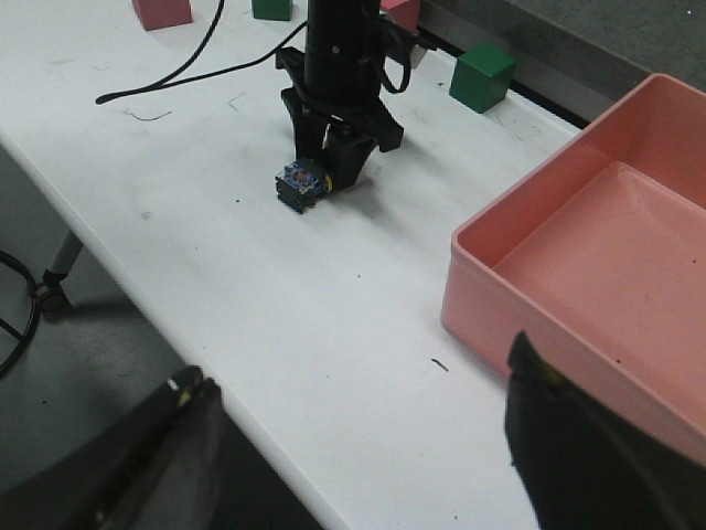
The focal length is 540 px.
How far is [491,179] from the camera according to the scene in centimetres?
55.3

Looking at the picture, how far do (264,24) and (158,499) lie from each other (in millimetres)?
701

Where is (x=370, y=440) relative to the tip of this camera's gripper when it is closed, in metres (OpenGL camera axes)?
(0.011, -0.100, -0.266)

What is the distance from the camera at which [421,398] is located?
1.326 feet

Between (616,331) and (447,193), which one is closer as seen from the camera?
(616,331)

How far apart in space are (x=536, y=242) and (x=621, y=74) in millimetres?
196

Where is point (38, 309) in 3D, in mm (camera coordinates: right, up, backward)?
(-691, -128, -1216)

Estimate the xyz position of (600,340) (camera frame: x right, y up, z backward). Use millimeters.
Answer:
(201, -71, -440)

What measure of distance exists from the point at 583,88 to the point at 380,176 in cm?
23.9

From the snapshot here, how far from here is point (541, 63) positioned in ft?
1.973

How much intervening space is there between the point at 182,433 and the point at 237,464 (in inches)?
41.60

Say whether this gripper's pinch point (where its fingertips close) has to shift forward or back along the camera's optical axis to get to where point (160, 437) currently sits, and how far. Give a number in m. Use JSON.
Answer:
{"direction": "back", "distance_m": 0.030}

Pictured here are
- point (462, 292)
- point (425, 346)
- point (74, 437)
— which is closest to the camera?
point (462, 292)

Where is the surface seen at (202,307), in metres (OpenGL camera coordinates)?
(-0.119, -0.045, -0.441)

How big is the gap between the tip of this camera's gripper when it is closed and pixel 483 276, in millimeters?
255

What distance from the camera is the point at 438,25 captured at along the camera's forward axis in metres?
0.682

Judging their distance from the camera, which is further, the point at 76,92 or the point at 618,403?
the point at 76,92

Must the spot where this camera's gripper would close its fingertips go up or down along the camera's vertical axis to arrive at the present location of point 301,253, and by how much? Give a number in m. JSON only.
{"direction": "up", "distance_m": 0.031}

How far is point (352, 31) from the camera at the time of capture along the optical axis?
409 millimetres

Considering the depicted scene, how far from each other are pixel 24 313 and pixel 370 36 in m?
1.139

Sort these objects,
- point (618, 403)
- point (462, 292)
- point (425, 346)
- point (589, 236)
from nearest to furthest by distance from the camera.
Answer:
point (618, 403), point (462, 292), point (425, 346), point (589, 236)

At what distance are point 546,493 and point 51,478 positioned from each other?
0.078 metres

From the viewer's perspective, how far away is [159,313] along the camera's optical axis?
43.6 centimetres

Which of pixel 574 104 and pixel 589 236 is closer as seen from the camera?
pixel 589 236

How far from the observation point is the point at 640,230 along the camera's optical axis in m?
0.515

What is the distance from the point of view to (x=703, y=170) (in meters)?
0.518

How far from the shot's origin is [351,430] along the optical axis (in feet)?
1.268
